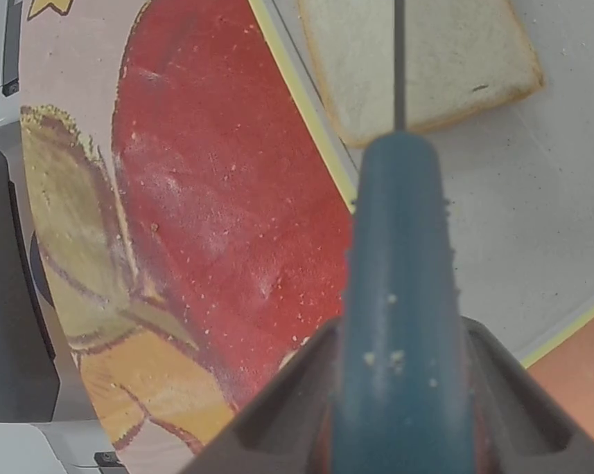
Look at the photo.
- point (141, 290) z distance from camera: 0.133 m
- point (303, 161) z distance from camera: 0.120 m
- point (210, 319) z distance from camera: 0.130 m
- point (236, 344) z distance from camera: 0.129 m
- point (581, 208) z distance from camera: 0.103 m
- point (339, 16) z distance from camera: 0.100 m
